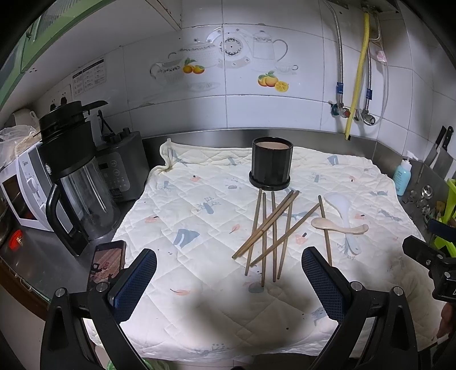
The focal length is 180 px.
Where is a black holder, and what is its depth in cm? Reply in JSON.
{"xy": [271, 164], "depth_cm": 39.8}
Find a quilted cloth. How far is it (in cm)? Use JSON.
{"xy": [199, 199], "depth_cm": 41.2}
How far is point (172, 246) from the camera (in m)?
0.30
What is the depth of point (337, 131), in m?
0.54
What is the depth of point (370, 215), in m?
0.33
